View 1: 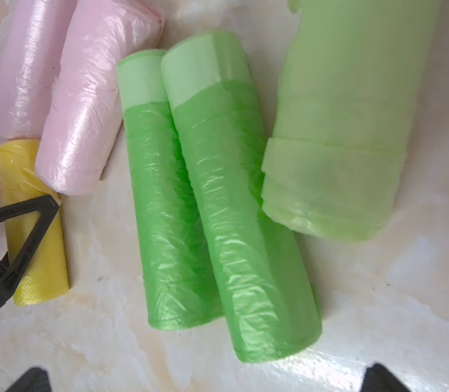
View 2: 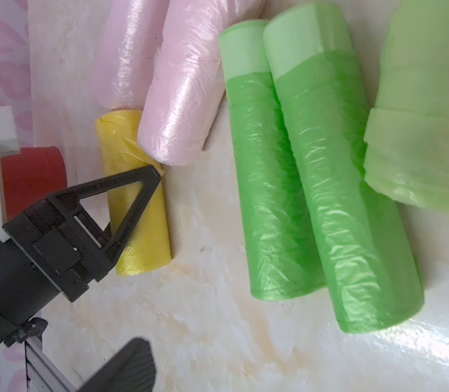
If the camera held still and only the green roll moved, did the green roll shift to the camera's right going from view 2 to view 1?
no
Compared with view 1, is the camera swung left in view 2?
yes
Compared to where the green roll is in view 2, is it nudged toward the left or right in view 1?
left
